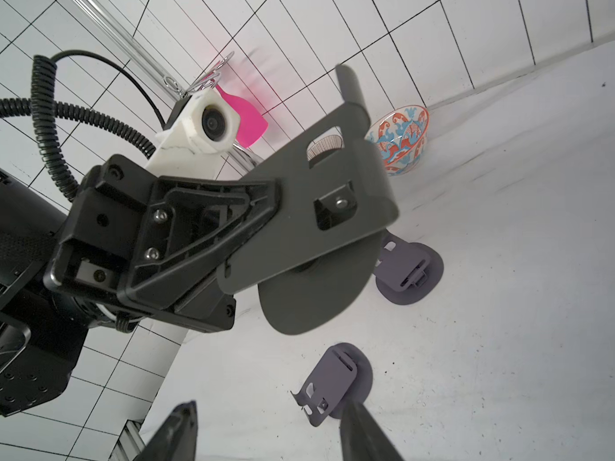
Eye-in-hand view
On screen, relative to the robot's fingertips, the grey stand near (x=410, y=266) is higher.
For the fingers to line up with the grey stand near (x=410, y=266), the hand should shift 17.4 cm right.
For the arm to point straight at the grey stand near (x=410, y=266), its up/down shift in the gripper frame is 9.9 cm down.
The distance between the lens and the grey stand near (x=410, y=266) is 37.3 cm.
